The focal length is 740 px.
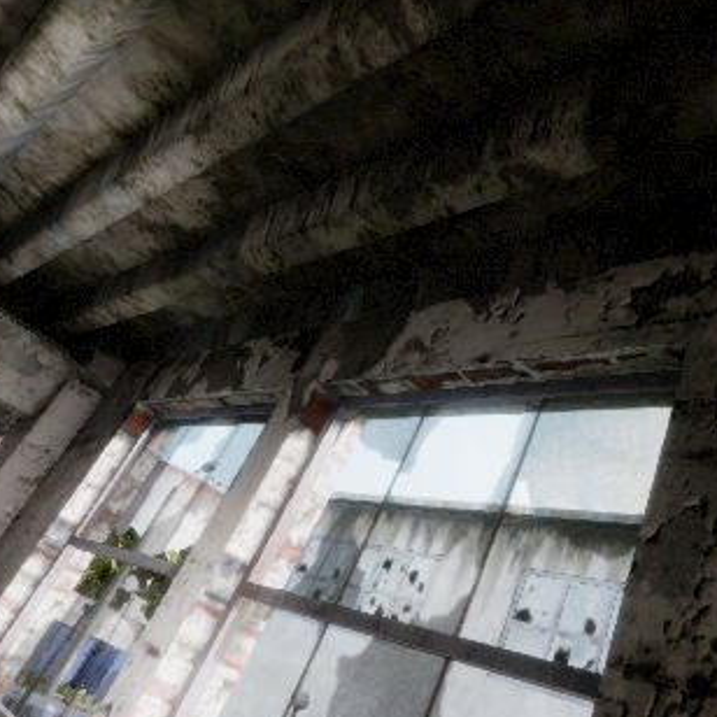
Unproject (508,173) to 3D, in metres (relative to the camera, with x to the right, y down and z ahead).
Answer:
(0.44, -0.54, 2.06)

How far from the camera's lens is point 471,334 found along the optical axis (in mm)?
2564

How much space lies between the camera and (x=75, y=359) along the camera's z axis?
5.61 m

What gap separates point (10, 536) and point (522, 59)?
4.28 m

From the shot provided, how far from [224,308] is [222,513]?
151 centimetres

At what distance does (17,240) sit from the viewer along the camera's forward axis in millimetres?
4505

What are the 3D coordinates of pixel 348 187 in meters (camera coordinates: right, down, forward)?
(-0.02, -0.62, 2.66)

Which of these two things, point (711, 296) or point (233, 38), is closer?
point (711, 296)

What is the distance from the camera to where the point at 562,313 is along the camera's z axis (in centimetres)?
225

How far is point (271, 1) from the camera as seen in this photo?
216cm

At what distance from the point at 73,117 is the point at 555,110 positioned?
2.23m

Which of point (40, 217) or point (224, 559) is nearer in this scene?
point (224, 559)

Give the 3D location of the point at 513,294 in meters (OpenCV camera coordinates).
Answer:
(0.55, -0.23, 2.52)

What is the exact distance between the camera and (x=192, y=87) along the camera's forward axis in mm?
2707

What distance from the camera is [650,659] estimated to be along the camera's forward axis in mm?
1423

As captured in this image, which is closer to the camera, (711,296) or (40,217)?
(711,296)

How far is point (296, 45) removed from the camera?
6.84 feet

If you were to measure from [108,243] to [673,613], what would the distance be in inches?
142

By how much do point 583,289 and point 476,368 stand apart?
45 centimetres

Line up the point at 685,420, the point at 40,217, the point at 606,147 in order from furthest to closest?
the point at 40,217, the point at 606,147, the point at 685,420

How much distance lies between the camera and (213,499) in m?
80.4

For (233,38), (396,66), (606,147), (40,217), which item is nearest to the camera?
(606,147)

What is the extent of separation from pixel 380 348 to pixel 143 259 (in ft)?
6.00
